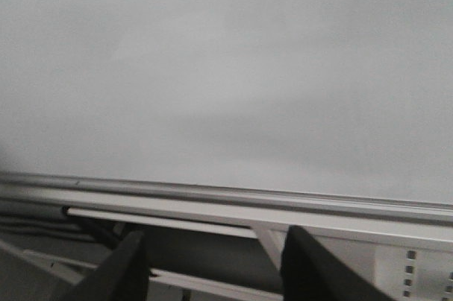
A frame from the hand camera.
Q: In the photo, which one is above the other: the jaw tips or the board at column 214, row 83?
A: In the photo, the board at column 214, row 83 is above the jaw tips.
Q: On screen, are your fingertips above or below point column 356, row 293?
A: In the image, the fingertips are above point column 356, row 293.
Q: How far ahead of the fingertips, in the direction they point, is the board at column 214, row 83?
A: About 133 millimetres along the axis.
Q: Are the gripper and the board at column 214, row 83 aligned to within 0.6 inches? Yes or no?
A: no
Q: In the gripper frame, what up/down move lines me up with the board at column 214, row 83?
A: Go 33 millimetres up.
